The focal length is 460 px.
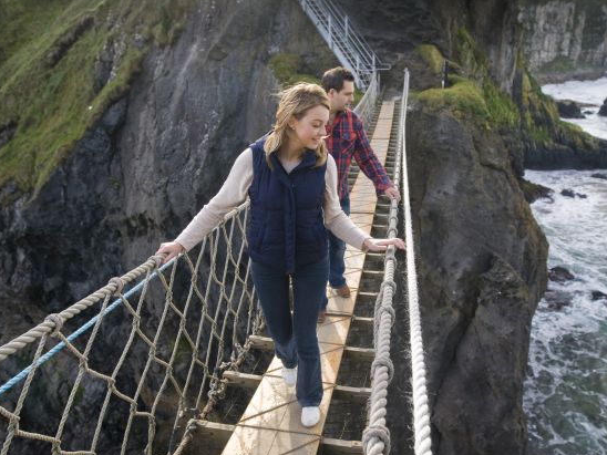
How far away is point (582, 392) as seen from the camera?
40.2 feet

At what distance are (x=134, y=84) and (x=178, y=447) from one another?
1385 centimetres

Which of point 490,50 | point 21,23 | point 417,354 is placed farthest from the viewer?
point 21,23

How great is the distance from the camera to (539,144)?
29066mm

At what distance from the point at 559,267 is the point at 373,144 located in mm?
13309

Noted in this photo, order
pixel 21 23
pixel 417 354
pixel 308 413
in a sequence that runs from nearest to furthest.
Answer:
pixel 417 354, pixel 308 413, pixel 21 23

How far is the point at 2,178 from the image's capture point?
53.3ft

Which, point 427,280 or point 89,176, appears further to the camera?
point 89,176

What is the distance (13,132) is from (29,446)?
1108 cm

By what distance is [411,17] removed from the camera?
51.0ft

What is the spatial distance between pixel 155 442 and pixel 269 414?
11.0 meters

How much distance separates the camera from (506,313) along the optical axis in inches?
347

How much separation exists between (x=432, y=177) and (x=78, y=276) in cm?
1147

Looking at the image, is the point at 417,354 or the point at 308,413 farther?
the point at 308,413

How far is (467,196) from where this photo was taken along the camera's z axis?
9784 mm

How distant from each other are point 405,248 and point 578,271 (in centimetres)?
1787

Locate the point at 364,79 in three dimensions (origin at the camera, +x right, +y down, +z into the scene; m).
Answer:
(1.85, -4.38, 13.51)

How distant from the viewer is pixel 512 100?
2634 cm

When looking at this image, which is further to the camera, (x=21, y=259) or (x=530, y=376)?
(x=21, y=259)

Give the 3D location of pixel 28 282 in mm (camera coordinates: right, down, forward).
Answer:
(-8634, 1741, 15339)

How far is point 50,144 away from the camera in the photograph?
51.4ft

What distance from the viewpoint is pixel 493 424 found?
8254 mm

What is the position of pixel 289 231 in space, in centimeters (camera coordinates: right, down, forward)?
(-7, 2, 255)
